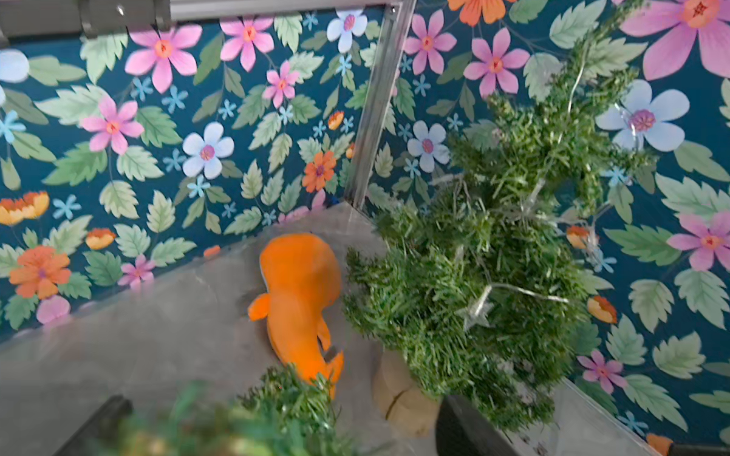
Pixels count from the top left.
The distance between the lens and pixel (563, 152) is 13.2in.
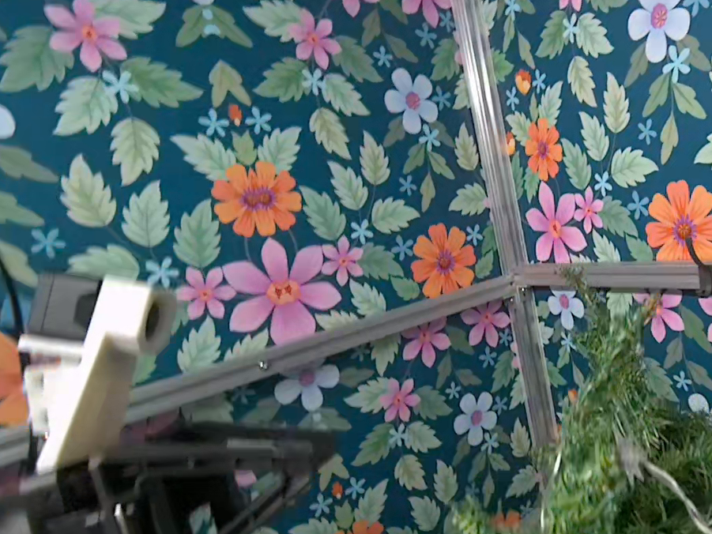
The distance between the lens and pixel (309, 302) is 31.9in.
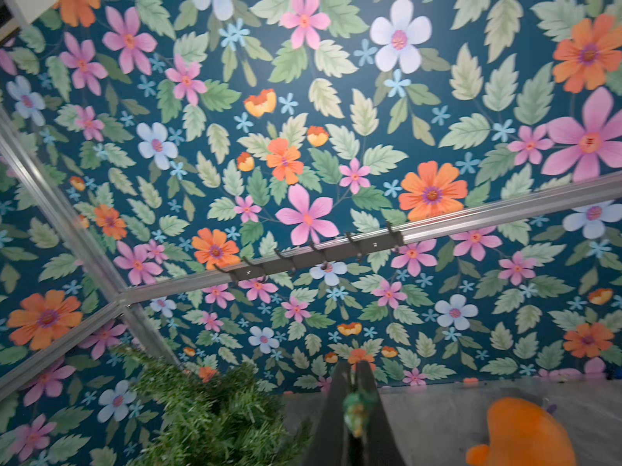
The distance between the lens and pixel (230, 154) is 20.8in.
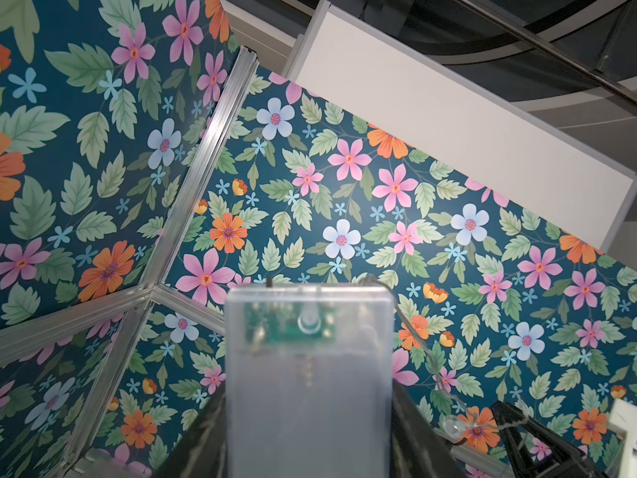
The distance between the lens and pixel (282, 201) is 24.2in.
